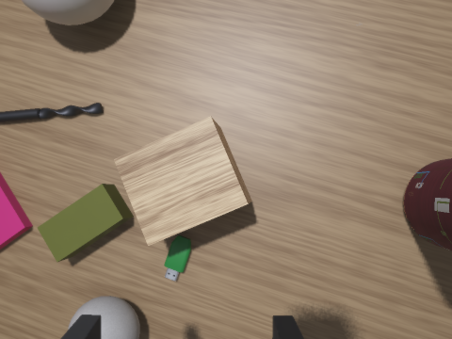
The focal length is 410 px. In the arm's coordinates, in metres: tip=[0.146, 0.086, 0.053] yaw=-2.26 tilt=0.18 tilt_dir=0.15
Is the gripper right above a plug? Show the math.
Plug: pixel (177, 257)
Where the gripper would land: (228, 261)
Error right in the picture: about -0.032 m
Error up in the picture: about 0.003 m
Picture right, in the arm's axes = (cos(yaw), sin(yaw)) = (cos(-2.26), sin(-2.26)) = (-0.636, -0.772)
Picture up, in the arm's axes = (-sin(yaw), cos(yaw)) = (0.772, -0.636)
Move = error right * picture right + error up * picture up = -0.032 * (-0.636, -0.772) + 0.003 * (0.772, -0.636) = (0.023, 0.023) m
Target = tip + move = (0.146, 0.086) + (0.023, 0.023) = (0.169, 0.109) m
Length of the move = sqrt(0.023^2 + 0.023^2) = 0.033 m
Lined up (within 0.02 m)? 0.033 >= 0.02, so no
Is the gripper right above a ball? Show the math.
Ball: pixel (112, 317)
Where the gripper would land: (228, 261)
Error right in the picture: about -0.064 m
Error up in the picture: about -0.028 m
Picture right, in the arm's axes = (cos(yaw), sin(yaw)) = (cos(-2.26), sin(-2.26)) = (-0.636, -0.772)
Picture up, in the arm's axes = (-sin(yaw), cos(yaw)) = (0.772, -0.636)
Move = error right * picture right + error up * picture up = -0.064 * (-0.636, -0.772) + (-0.028) * (0.772, -0.636) = (0.019, 0.067) m
Target = tip + move = (0.146, 0.086) + (0.019, 0.067) = (0.165, 0.153) m
Length of the move = sqrt(0.019^2 + 0.067^2) = 0.070 m
Lined up (within 0.02 m)? 0.070 >= 0.02, so no
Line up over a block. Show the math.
Block: pixel (182, 180)
Where the gripper would land: (228, 261)
Error right in the picture: about -0.021 m
Error up in the picture: about 0.052 m
Picture right, in the arm's axes = (cos(yaw), sin(yaw)) = (cos(-2.26), sin(-2.26)) = (-0.636, -0.772)
Picture up, in the arm's axes = (-sin(yaw), cos(yaw)) = (0.772, -0.636)
Move = error right * picture right + error up * picture up = -0.021 * (-0.636, -0.772) + 0.052 * (0.772, -0.636) = (0.053, -0.017) m
Target = tip + move = (0.146, 0.086) + (0.053, -0.017) = (0.199, 0.069) m
Length of the move = sqrt(0.053^2 + (-0.017)^2) = 0.056 m
Lined up before moving (within 0.02 m)? 0.056 >= 0.02, so no
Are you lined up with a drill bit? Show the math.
Drill bit: pixel (43, 113)
Where the gripper would land: (228, 261)
Error right in the picture: about -0.127 m
Error up in the picture: about 0.098 m
Picture right, in the arm's axes = (cos(yaw), sin(yaw)) = (cos(-2.26), sin(-2.26)) = (-0.636, -0.772)
Picture up, in the arm's axes = (-sin(yaw), cos(yaw)) = (0.772, -0.636)
Move = error right * picture right + error up * picture up = -0.127 * (-0.636, -0.772) + 0.098 * (0.772, -0.636) = (0.156, 0.036) m
Target = tip + move = (0.146, 0.086) + (0.156, 0.036) = (0.302, 0.122) m
Length of the move = sqrt(0.156^2 + 0.036^2) = 0.160 m
Lined up (within 0.02 m)? 0.160 >= 0.02, so no
